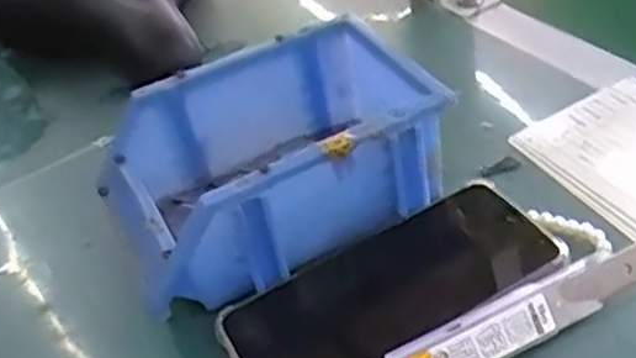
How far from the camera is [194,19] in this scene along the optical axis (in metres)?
0.798

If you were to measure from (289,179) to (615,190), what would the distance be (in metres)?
0.195

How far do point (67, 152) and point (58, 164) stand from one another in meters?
0.011

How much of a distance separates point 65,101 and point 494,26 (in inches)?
13.73

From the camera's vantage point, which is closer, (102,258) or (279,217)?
(279,217)

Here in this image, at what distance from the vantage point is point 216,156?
49.2 centimetres

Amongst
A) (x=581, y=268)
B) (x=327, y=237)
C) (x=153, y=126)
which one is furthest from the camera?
(x=153, y=126)

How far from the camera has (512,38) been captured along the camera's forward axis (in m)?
0.657

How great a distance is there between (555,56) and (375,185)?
32.0 centimetres

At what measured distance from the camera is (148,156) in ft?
1.527

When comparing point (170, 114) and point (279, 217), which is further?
point (170, 114)

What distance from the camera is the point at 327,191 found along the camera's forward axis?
404mm

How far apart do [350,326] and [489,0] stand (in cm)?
30.0

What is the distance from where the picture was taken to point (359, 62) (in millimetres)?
509

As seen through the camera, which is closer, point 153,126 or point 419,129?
point 419,129

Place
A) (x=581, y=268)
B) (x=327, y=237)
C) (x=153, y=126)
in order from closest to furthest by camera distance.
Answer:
(x=581, y=268), (x=327, y=237), (x=153, y=126)

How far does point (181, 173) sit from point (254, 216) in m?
0.116

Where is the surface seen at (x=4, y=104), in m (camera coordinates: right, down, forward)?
(-0.250, -0.060, 0.644)

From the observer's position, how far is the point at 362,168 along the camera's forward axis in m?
0.408

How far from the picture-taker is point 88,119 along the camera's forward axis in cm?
59.3

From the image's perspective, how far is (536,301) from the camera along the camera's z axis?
36.5cm

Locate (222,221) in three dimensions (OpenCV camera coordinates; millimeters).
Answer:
(-45, 20, 378)

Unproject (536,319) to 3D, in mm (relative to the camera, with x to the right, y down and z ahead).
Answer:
(102, 65, 364)
